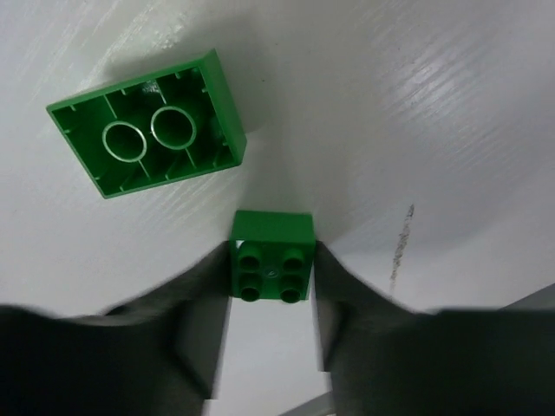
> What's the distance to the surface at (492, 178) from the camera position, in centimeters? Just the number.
13.1
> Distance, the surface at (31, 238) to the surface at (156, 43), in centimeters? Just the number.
10.5
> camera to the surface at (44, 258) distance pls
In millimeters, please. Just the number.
154
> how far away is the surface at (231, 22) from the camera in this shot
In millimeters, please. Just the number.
103
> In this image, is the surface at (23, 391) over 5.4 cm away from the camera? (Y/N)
N
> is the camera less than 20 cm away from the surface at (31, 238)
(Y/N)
Y
